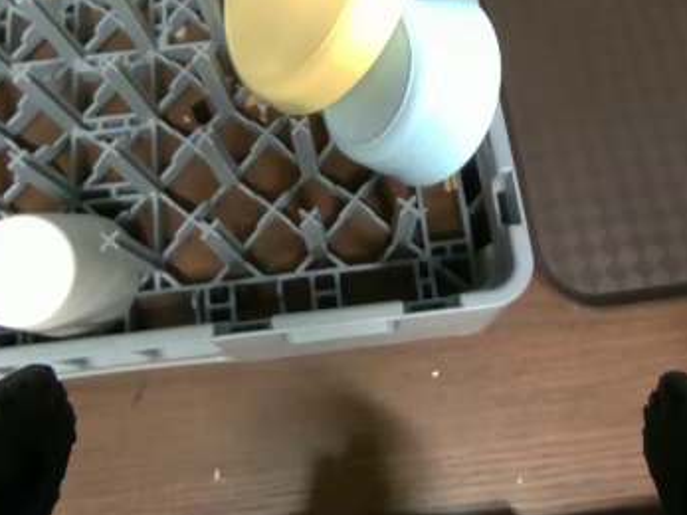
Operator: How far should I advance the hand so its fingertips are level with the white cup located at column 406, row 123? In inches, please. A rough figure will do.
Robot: 10 in
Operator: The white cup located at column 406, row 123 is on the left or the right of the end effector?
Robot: Right
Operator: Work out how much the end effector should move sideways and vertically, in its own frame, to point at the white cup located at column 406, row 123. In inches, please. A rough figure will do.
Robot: Right: 1 in, down: 2 in
